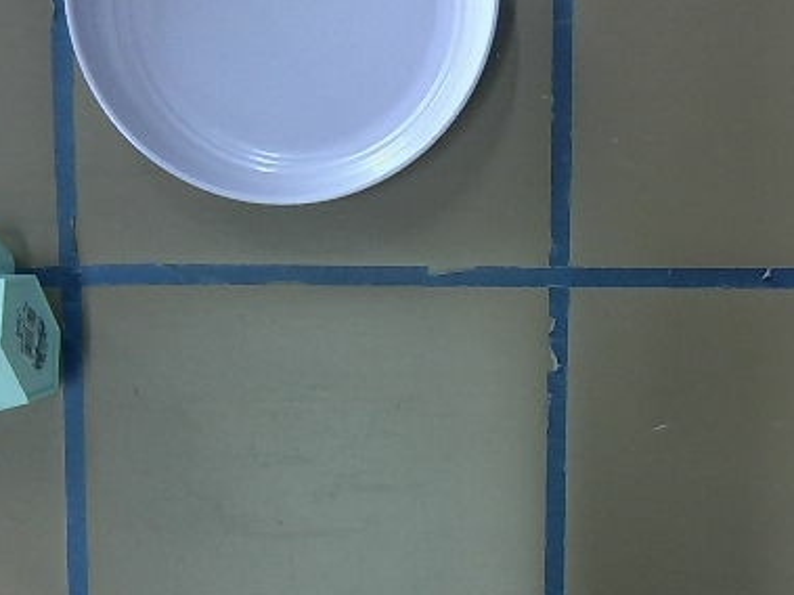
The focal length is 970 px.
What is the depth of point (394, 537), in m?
0.490
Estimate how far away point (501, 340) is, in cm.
48.1
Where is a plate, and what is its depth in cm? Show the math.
Position in the image: (281, 38)
Edges: (72, 41), (491, 41)
Size in pixels = 491 - 72 = 419 px
True size: about 19.3 cm
Distance from the camera = focal length * true size / size in pixels = 970 * 19.3 / 419 = 44.7 cm
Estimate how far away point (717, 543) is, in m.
0.488
